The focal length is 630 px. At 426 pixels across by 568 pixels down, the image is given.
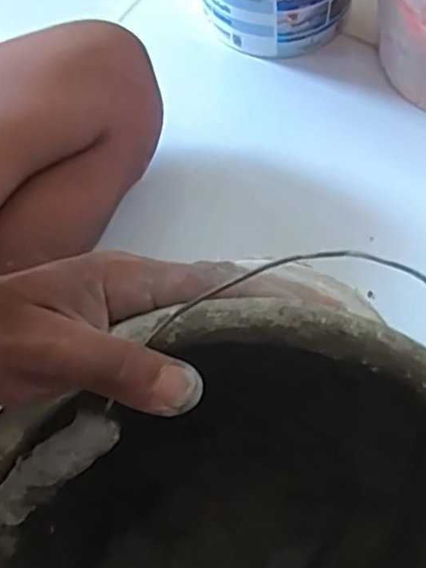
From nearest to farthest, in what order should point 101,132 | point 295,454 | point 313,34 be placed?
1. point 295,454
2. point 101,132
3. point 313,34

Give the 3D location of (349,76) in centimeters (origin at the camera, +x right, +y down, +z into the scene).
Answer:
(15.3, -22.9, 68.9)

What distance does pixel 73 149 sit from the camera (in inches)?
20.47

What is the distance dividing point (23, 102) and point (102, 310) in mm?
308

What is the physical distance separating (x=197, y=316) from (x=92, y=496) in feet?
0.600

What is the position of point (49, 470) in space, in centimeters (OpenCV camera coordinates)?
(-7.0, 8.1, 27.9)

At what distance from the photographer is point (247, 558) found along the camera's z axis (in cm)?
38.1

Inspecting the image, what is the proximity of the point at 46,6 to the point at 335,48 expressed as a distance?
417mm

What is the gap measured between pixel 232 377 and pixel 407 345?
0.535 ft

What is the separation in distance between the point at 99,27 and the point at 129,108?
0.279 feet

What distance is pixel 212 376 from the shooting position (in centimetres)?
40.1

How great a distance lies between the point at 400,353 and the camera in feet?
0.828

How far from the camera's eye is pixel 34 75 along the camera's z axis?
1.706 feet

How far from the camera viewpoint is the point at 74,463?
10.85 inches

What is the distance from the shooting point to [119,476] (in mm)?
388

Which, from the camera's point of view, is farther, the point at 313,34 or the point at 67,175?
the point at 313,34

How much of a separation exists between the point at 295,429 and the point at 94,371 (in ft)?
0.611

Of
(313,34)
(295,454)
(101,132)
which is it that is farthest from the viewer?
(313,34)

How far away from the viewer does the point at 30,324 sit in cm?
25.2

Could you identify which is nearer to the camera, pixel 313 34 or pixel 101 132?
pixel 101 132

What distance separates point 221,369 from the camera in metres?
0.401

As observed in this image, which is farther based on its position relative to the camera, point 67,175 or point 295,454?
point 67,175

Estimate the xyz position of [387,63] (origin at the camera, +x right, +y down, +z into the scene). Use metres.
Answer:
(0.183, -0.231, 0.647)
